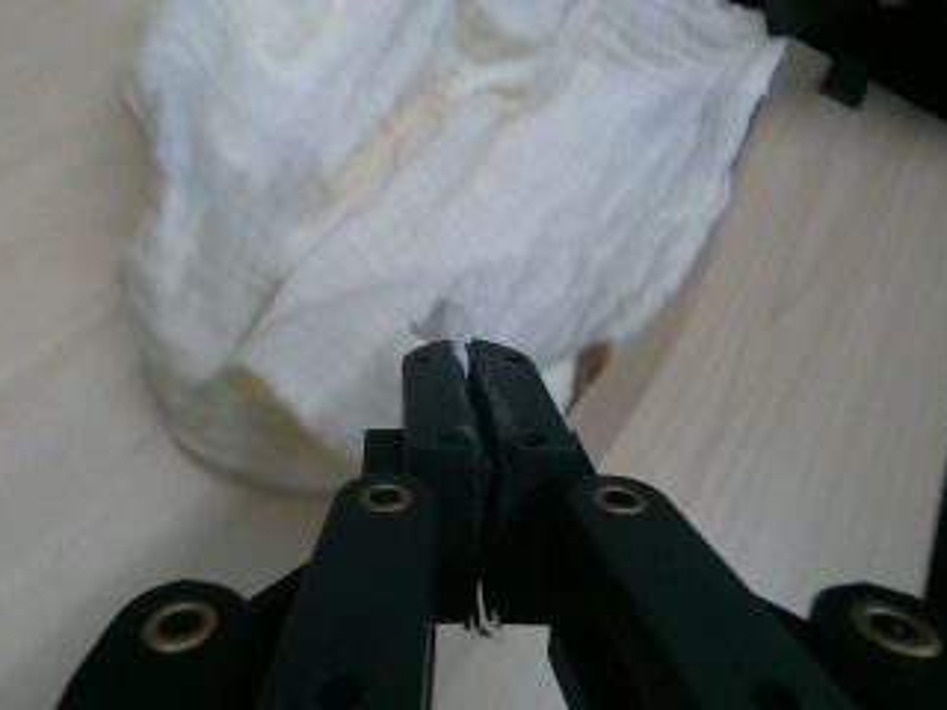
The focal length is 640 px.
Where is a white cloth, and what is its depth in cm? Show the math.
Position in the image: (424, 155)
Opposite edges: (137, 244), (699, 244)
Size in the image = 699 - 137 = 562 px
True size: about 18.2 cm
Distance = focal length * true size / size in the image = 640 * 18.2 / 562 = 20.7 cm
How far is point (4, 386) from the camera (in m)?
0.16
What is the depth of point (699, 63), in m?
0.27
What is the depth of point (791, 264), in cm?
24.3
